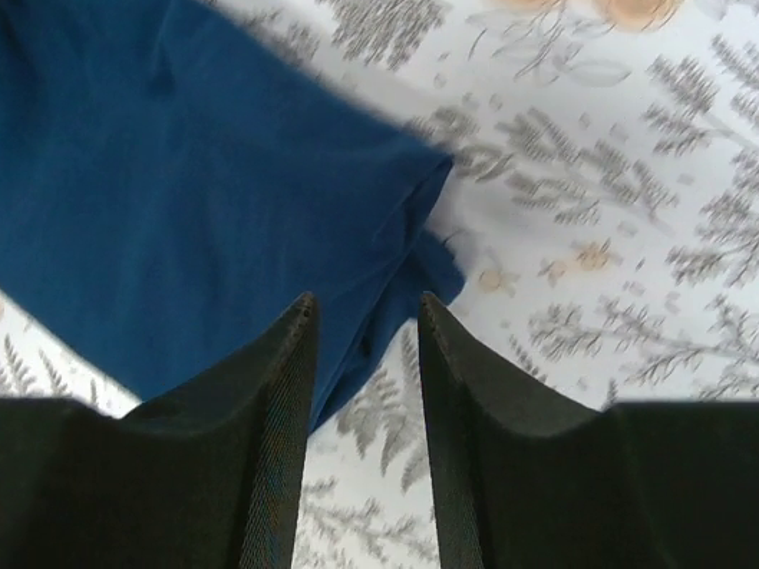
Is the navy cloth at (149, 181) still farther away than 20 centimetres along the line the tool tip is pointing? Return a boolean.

False

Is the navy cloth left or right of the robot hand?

left

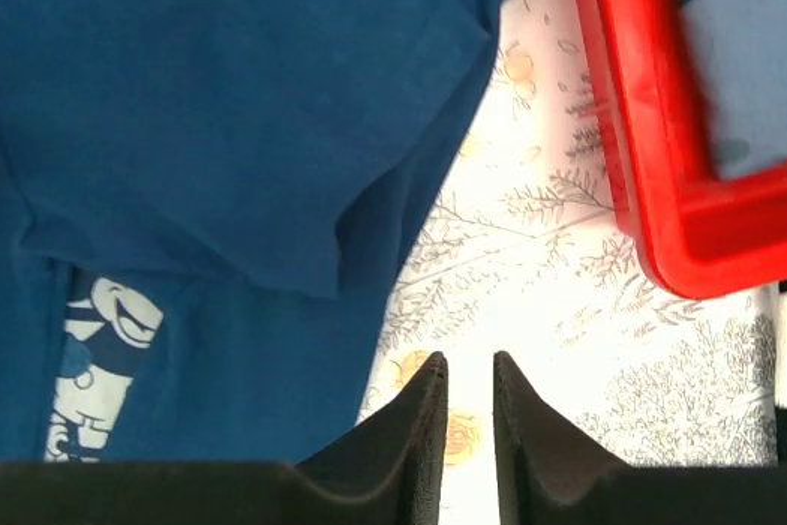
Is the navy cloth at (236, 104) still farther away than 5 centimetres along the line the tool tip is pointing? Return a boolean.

True

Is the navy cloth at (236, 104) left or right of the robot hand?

left

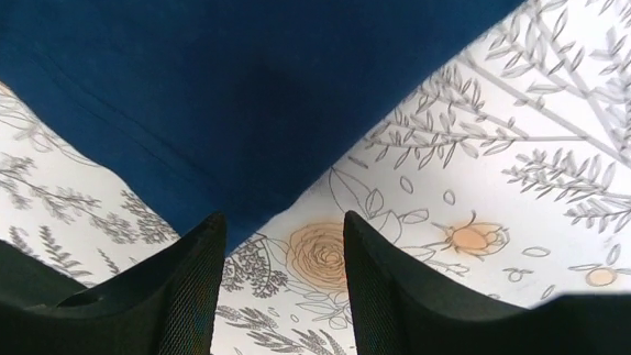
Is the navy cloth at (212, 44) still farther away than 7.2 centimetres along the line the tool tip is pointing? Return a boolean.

False

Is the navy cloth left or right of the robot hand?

left

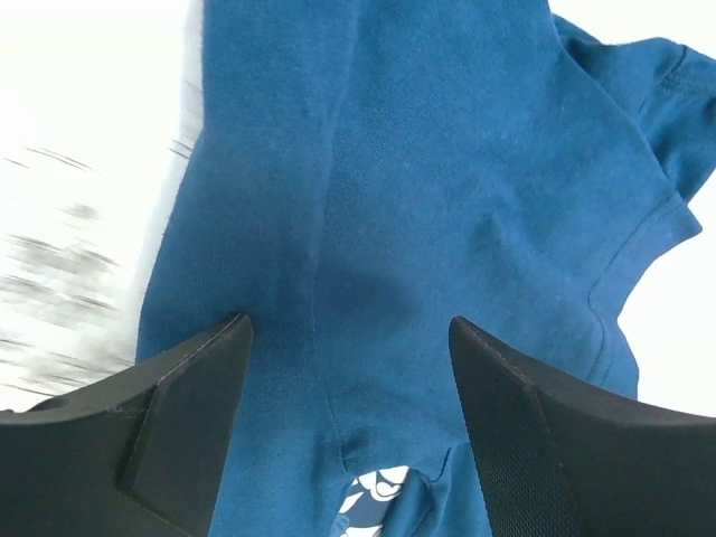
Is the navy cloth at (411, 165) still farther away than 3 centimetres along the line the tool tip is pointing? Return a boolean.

True

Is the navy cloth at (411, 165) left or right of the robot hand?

right

